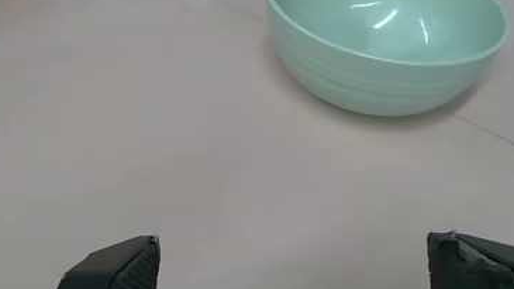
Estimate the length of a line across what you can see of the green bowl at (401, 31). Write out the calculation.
Actual size ≈ 13.0 cm
Endpoints: (271, 31), (507, 31)
Apparent size = 507 - 271 = 236 px
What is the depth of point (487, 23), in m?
0.32
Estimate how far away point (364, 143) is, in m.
0.30
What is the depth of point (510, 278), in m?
0.07
